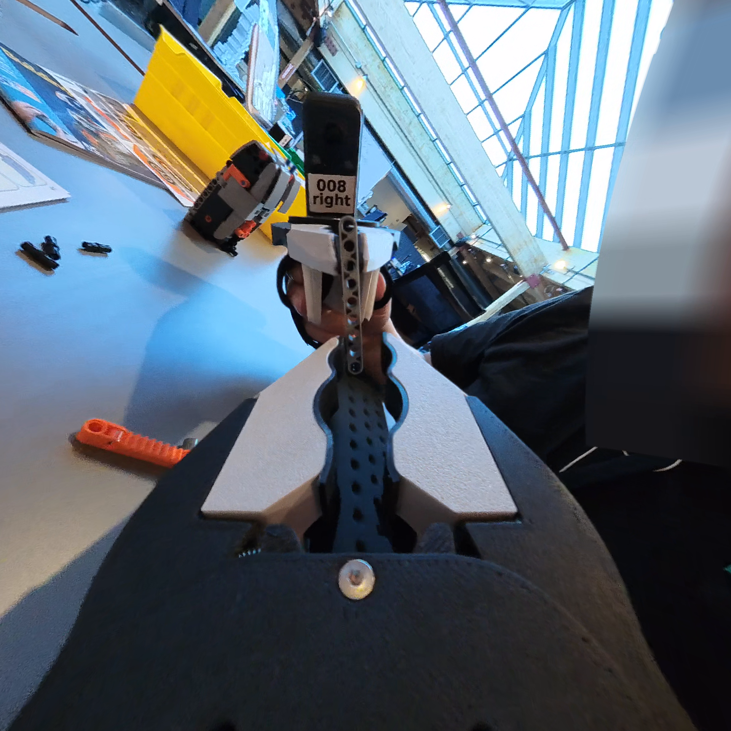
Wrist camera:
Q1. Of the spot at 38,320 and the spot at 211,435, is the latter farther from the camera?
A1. No

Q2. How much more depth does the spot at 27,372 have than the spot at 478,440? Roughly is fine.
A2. 5 cm

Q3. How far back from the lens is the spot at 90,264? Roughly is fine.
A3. 19 cm

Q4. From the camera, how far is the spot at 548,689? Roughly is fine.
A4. 4 cm

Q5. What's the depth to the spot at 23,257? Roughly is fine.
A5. 16 cm

